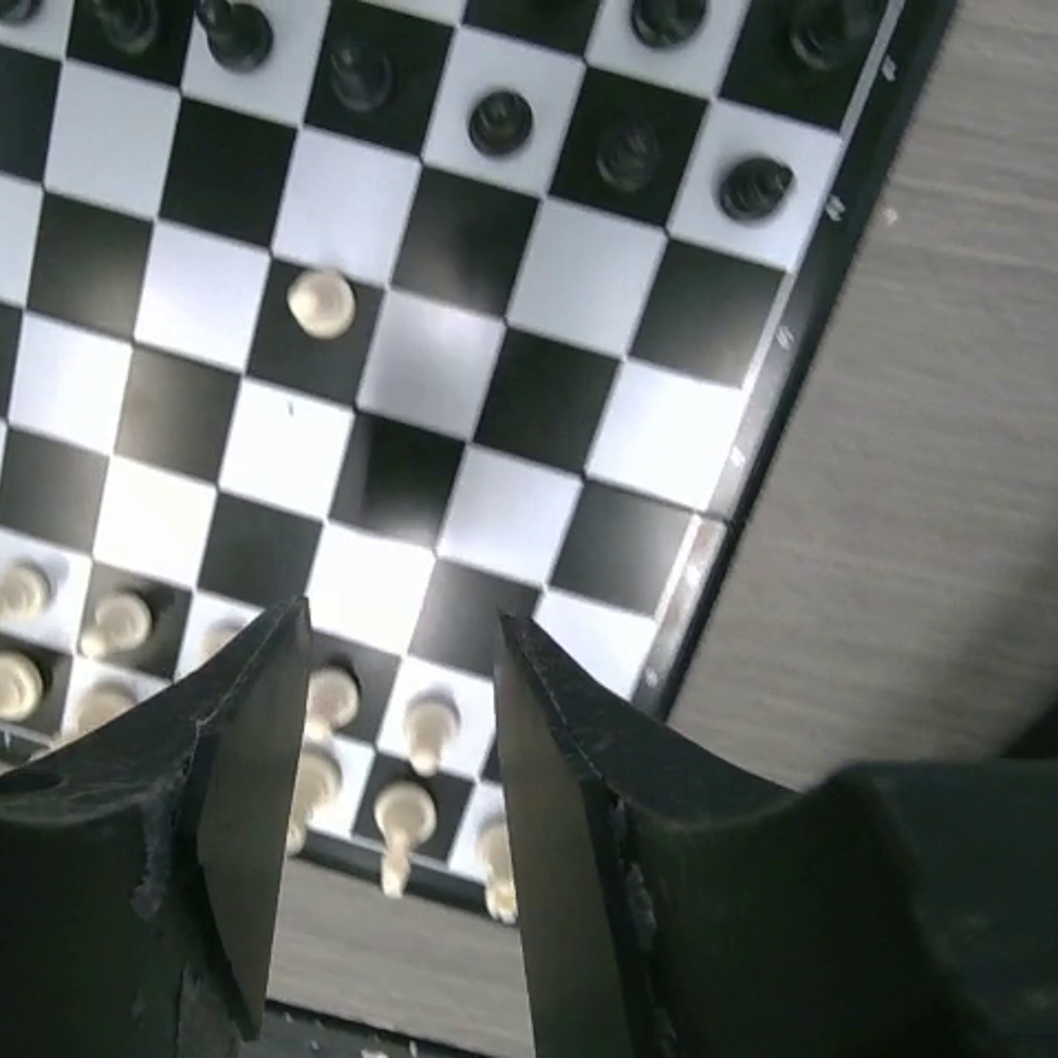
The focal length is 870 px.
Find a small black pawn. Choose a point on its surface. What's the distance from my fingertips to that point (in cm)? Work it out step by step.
Where the fingertips would meet: pixel (397, 632), depth ≈ 14.9 cm
Small black pawn: pixel (501, 122), depth ≈ 19.3 cm
Forward = object depth − fingertip depth = 19.3 − 14.9 = 4.4 cm
Right of the fingertips ≈ 2.3 cm
Down from the fingertips ≈ -10.9 cm
Total distance = √(forward² + right² + down²) = √(4.4² + 2.3² + (-10.9)²) = 12.0 cm
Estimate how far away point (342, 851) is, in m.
0.266
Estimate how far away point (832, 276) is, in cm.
21.0
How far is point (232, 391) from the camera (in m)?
0.232
